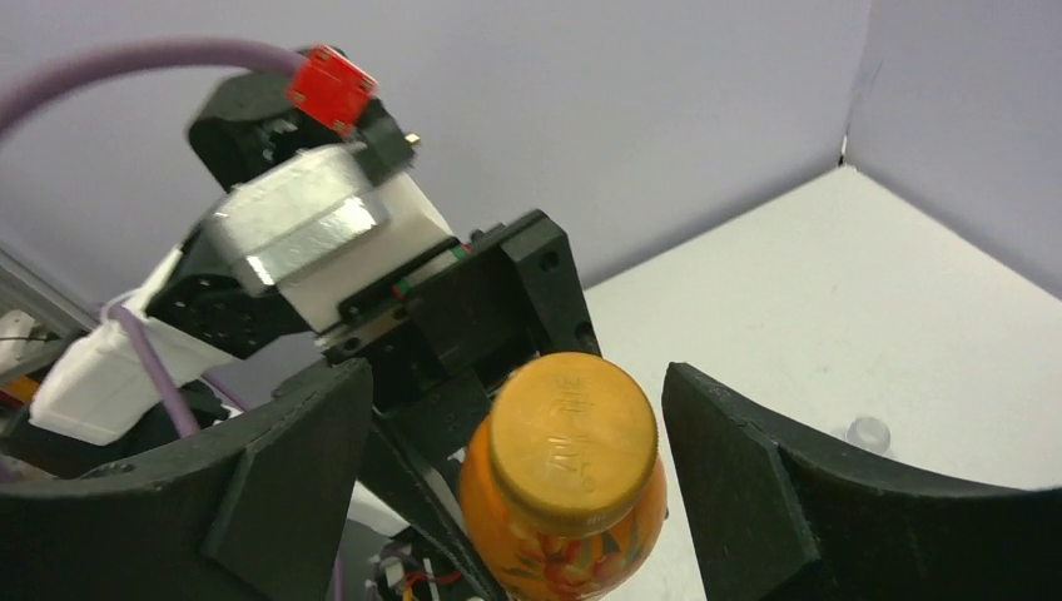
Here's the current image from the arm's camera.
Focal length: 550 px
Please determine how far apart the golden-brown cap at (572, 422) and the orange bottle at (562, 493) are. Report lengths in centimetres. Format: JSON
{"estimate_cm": 1.6}

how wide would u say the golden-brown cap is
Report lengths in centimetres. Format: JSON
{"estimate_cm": 3.7}

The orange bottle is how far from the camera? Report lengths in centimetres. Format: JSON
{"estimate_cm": 11.0}

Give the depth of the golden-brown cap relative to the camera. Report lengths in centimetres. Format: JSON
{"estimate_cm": 12.0}

